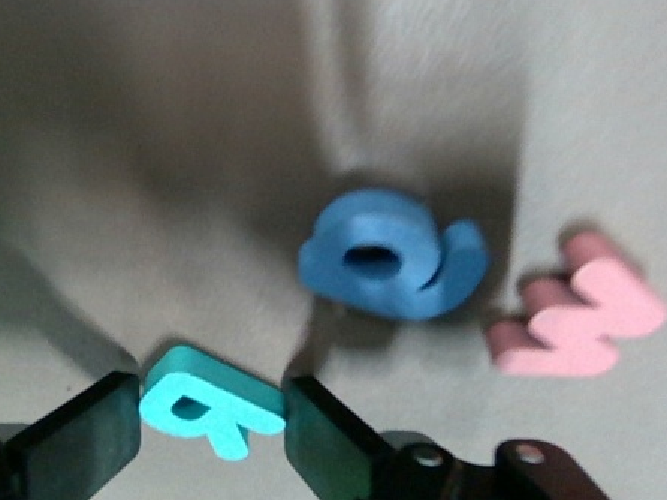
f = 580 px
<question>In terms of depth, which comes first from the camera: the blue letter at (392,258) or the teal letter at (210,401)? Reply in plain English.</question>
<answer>The blue letter, it seems.</answer>
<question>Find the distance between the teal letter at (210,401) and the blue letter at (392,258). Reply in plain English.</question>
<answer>2.3 inches</answer>
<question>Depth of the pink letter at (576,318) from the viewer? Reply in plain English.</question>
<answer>4.5 inches, roughly.</answer>
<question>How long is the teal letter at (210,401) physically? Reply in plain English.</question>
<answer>My estimate is 1.4 inches.</answer>
